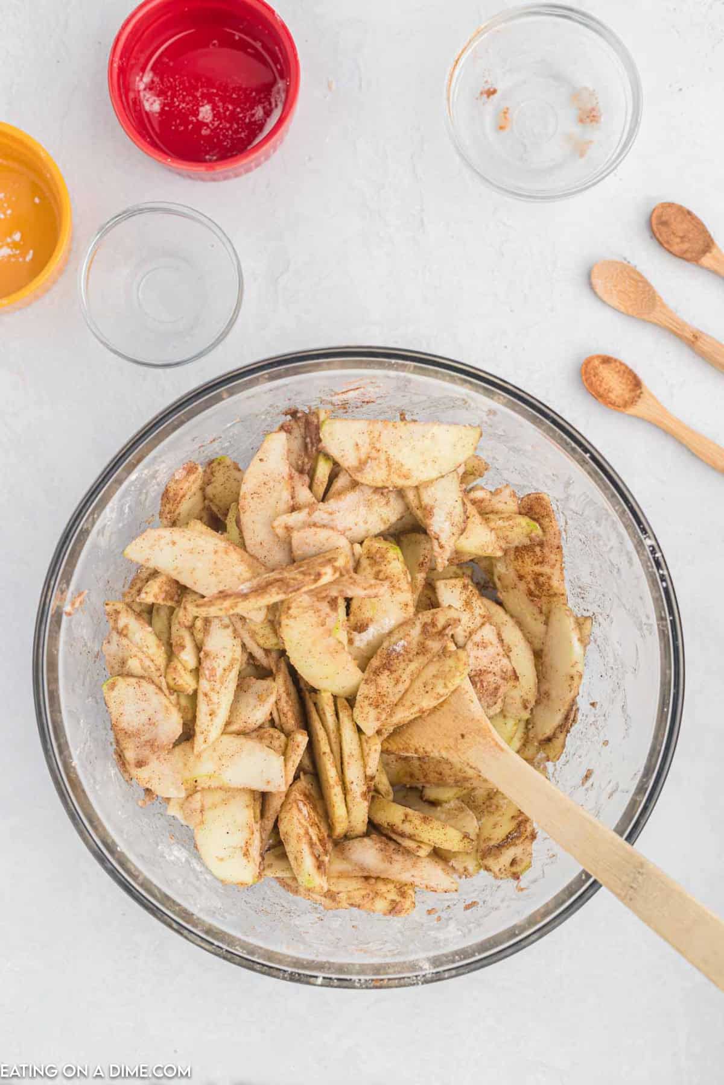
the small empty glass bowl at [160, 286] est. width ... 7.4 cm
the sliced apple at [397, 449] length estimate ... 6.0 cm
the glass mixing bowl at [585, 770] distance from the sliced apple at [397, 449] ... 16.5 cm
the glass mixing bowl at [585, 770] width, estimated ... 26.9 cm
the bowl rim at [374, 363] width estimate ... 26.5 cm
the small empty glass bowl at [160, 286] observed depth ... 63.7 cm
